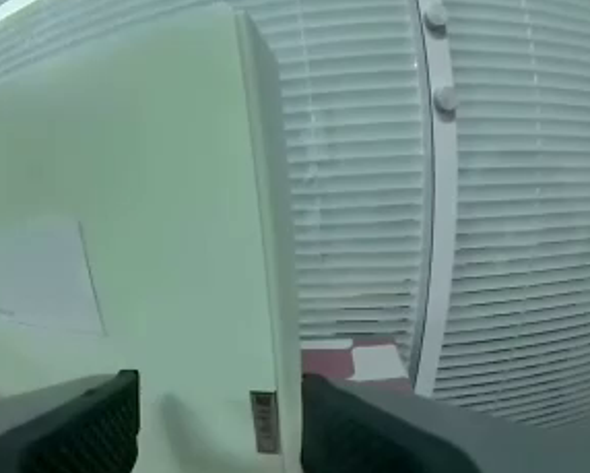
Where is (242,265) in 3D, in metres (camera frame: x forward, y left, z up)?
(0.114, 0.019, -0.011)

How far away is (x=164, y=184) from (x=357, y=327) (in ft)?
1.529

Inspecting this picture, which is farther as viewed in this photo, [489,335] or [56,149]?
[489,335]

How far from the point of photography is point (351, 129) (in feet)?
1.424

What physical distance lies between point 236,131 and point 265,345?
8.7cm

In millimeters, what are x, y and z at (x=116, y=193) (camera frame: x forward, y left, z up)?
(108, 69, 17)

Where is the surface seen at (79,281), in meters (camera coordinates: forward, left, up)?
(0.120, 0.097, -0.023)

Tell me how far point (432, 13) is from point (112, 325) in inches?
19.21

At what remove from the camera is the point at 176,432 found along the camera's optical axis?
0.137 metres

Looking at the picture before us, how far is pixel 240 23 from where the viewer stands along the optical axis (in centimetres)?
9.1

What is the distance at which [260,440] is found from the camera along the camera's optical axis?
0.134 metres

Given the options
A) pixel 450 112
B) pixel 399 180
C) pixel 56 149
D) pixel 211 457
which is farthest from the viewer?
pixel 399 180

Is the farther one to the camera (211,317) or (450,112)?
(450,112)

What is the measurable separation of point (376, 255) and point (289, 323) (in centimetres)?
36.9

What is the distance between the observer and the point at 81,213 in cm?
11.2

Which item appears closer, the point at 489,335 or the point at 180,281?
the point at 180,281

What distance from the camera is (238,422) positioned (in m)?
0.131

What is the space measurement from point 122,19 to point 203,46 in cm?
45.6

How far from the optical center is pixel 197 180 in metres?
0.105

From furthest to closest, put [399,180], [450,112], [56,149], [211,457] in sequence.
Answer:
[399,180] → [450,112] → [211,457] → [56,149]

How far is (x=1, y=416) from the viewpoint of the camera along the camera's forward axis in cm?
4.9

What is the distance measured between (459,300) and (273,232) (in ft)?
1.520

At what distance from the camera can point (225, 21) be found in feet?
0.305
